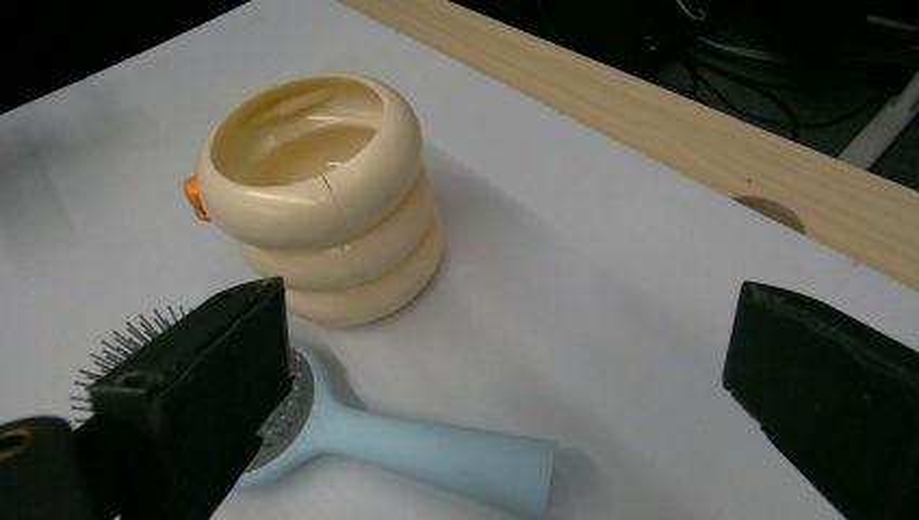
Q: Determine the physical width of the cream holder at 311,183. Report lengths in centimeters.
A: Roughly 12.7 centimeters.
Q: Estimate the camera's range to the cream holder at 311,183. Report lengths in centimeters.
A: Maybe 18.3 centimeters.
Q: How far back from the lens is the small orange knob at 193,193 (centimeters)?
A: Roughly 20.0 centimeters from the viewpoint.
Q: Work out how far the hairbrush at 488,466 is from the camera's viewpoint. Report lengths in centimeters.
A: The depth is 18.3 centimeters.
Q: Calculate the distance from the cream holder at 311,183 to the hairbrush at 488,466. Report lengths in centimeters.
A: It comes to 13.0 centimeters.
